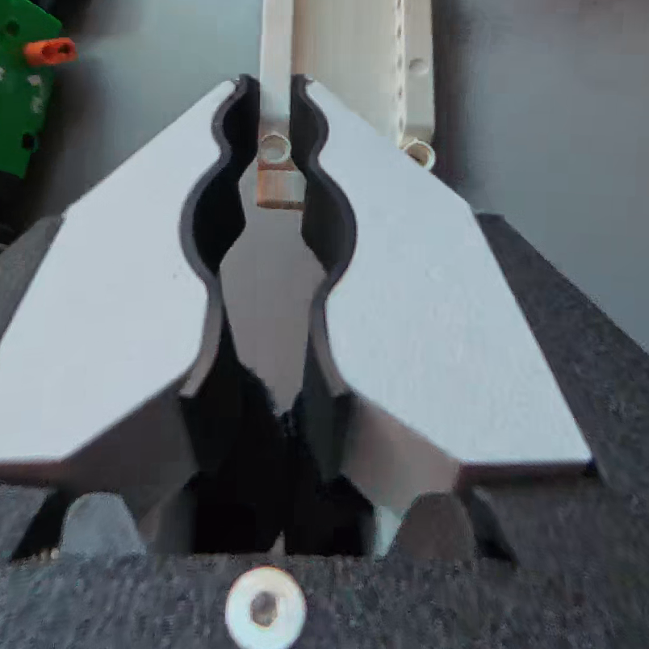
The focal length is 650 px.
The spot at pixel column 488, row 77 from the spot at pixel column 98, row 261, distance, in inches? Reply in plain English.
A string stretched from the spot at pixel column 488, row 77 to the spot at pixel column 98, row 261 would measure 4.3 inches.
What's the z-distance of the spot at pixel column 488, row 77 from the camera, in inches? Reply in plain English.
The spot at pixel column 488, row 77 appears at a camera distance of 6.0 inches.
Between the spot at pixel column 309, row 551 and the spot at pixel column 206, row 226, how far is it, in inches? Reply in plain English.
The actual distance between the spot at pixel column 206, row 226 and the spot at pixel column 309, row 551 is close to 3.5 inches.
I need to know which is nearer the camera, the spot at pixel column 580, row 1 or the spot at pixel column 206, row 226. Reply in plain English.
In this photo, of the spot at pixel column 580, row 1 and the spot at pixel column 206, row 226, the one closer to the camera is the spot at pixel column 206, row 226.
